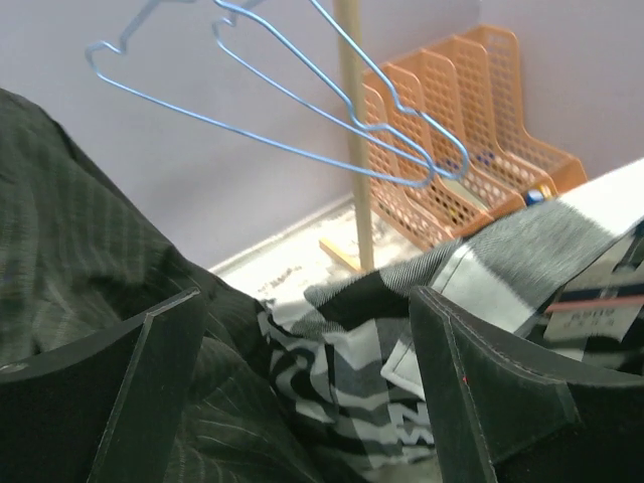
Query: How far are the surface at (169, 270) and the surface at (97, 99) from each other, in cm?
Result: 34.2 centimetres
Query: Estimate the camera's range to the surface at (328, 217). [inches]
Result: 33.6 inches
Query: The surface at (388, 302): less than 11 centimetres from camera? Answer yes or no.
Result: no
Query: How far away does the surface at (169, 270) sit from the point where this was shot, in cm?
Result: 32.0 centimetres
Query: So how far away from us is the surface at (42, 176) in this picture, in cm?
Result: 24.8 centimetres
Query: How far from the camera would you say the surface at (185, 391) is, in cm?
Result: 12.8 centimetres
